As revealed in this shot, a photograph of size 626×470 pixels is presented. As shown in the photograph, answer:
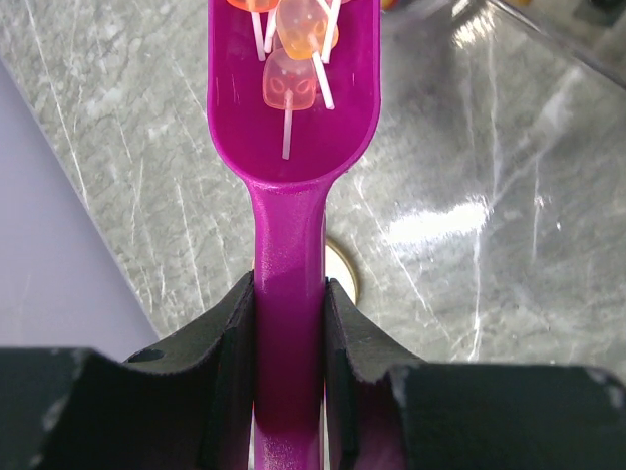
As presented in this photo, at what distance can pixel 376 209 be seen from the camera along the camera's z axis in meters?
0.251

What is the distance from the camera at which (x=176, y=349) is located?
79 mm

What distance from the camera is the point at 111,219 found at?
1.238 ft

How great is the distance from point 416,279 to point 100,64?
0.293 meters

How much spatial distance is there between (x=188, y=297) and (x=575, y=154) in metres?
0.321

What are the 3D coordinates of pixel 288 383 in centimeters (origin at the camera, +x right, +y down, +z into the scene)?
(-0.8, 4.5, 11.9)

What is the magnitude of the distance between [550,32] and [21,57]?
41.1cm

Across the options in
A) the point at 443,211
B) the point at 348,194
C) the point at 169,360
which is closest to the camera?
the point at 169,360

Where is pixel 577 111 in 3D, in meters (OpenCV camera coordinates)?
(0.126, -0.059, 0.187)

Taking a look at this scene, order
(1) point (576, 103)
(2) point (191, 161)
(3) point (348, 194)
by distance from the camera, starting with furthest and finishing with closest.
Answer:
(2) point (191, 161), (3) point (348, 194), (1) point (576, 103)

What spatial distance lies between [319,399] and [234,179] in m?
0.203

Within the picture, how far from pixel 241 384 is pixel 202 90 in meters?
0.234

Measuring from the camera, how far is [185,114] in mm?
291

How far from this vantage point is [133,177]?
1.117 ft

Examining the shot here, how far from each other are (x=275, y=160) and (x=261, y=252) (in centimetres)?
2.9

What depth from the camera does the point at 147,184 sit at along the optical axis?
337mm

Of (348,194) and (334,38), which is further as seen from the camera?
(348,194)

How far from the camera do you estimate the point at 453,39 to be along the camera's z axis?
0.649ft

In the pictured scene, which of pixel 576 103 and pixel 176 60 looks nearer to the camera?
pixel 576 103

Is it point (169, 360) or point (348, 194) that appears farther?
point (348, 194)

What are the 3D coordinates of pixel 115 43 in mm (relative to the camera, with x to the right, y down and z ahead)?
(-149, -145, 294)

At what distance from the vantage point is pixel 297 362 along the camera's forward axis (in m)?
0.119

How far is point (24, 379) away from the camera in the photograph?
3.3cm
